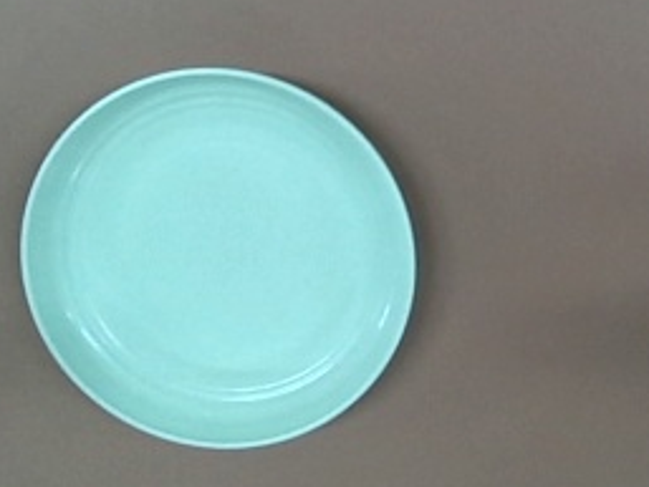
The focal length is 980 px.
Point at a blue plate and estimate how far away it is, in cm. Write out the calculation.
Pixel: (220, 246)
Endpoints: (21, 257), (412, 257)
Apparent span = 412 - 21 = 391 px
True span ~ 19.7 cm
Depth = focal length * true span / apparent span = 980 * 19.7 / 391 = 49.4 cm
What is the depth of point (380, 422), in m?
0.531
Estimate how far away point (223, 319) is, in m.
0.517
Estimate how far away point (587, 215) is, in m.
0.505
